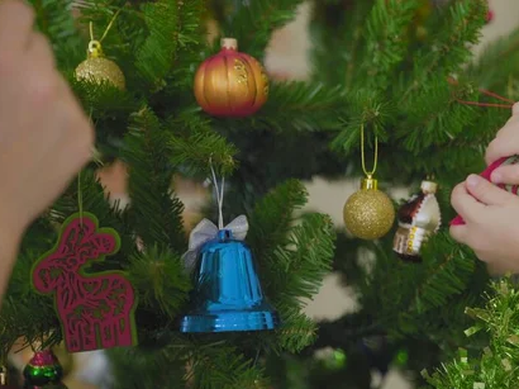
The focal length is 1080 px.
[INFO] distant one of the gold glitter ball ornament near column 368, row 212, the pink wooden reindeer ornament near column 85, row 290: gold glitter ball ornament
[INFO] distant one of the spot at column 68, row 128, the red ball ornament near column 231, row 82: red ball ornament near column 231, row 82
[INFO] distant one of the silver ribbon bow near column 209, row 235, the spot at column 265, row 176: spot at column 265, row 176
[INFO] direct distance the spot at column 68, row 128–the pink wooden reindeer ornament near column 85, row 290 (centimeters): 12.9
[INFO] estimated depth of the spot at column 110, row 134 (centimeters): 91.3
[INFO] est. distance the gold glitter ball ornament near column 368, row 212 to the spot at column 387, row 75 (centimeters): 14.7
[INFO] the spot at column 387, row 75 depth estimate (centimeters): 98.8
